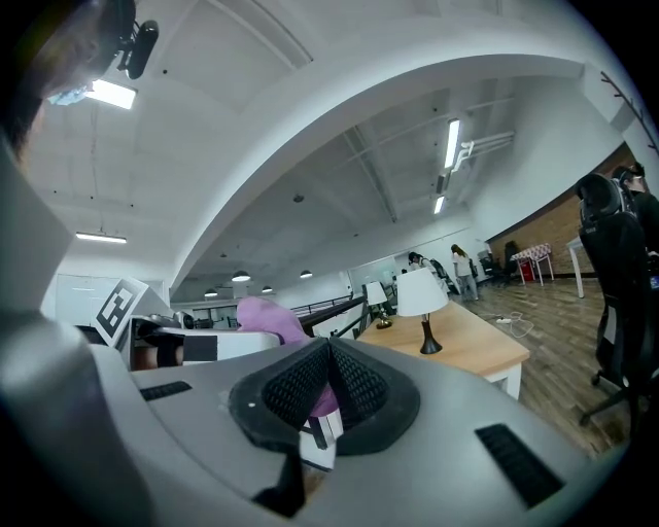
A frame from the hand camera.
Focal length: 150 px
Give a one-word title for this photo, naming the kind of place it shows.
Workspace

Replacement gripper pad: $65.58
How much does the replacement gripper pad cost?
The replacement gripper pad costs $65.58.

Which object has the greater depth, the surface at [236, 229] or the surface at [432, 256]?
the surface at [432, 256]

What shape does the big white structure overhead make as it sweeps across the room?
It makes a curved arch.

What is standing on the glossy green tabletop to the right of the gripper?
The tabletop is light wood-coloured, not green; lamps stand on it.

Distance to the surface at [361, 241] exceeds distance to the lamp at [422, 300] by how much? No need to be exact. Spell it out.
six hundred sixteen centimetres

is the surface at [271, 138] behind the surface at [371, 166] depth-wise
no

